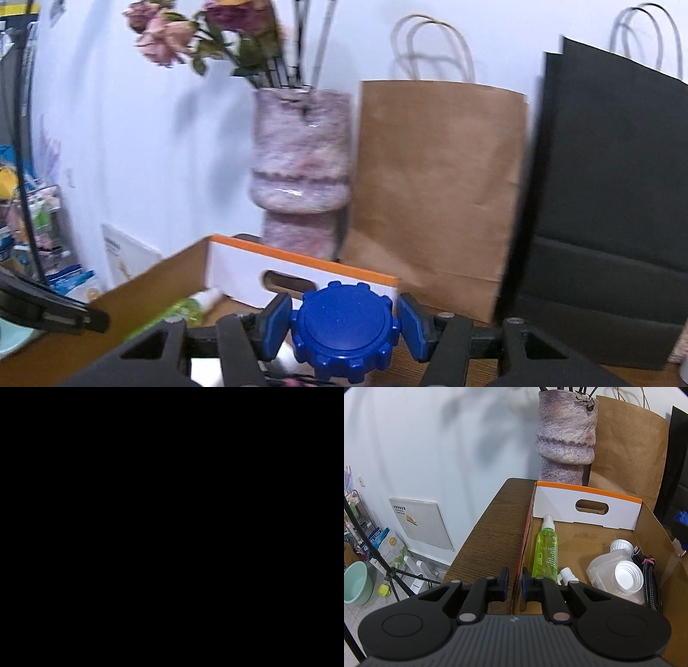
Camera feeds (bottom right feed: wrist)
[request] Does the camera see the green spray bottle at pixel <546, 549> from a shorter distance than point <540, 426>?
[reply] yes
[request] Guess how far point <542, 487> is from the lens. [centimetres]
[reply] about 27.0cm
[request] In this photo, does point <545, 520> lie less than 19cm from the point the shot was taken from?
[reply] no
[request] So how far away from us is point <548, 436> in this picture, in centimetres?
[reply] about 26.3cm
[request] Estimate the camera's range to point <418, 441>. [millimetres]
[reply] about 458mm
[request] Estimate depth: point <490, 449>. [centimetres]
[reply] about 43.5cm
